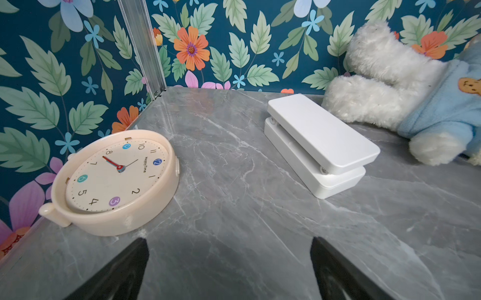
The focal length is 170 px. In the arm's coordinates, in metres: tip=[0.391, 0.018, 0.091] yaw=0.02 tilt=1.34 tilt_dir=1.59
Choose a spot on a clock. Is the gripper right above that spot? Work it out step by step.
Clock: pixel (116, 182)
Where the gripper would land: (233, 288)
Error right in the picture ~ -0.133 m
Error up in the picture ~ 0.086 m
Picture right, in the arm's axes = (cos(yaw), sin(yaw)) = (cos(0.02), sin(0.02)) = (1.000, 0.020)
Picture up, in the arm's axes = (-sin(yaw), cos(yaw)) = (-0.020, 1.000)
Move = error right * picture right + error up * picture up = -0.133 * (1.000, 0.020) + 0.086 * (-0.020, 1.000) = (-0.135, 0.083) m
Goal = tip + move = (0.391, 0.018) + (-0.135, 0.083) = (0.256, 0.101) m
Length of the move = sqrt((-0.135)**2 + 0.083**2) = 0.158 m
Lined up (within 0.02 m)? 0.158 >= 0.02, so no
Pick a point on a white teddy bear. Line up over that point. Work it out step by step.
White teddy bear: pixel (416, 95)
Where the gripper would land: (233, 288)
Error right in the picture ~ 0.267 m
Error up in the picture ~ 0.192 m
Picture right, in the arm's axes = (cos(yaw), sin(yaw)) = (cos(0.02), sin(0.02)) = (1.000, 0.020)
Picture up, in the arm's axes = (-sin(yaw), cos(yaw)) = (-0.020, 1.000)
Move = error right * picture right + error up * picture up = 0.267 * (1.000, 0.020) + 0.192 * (-0.020, 1.000) = (0.263, 0.197) m
Goal = tip + move = (0.391, 0.018) + (0.263, 0.197) = (0.654, 0.215) m
Length of the move = sqrt(0.263**2 + 0.197**2) = 0.329 m
Lined up before the move (within 0.02 m)? 0.329 >= 0.02, so no
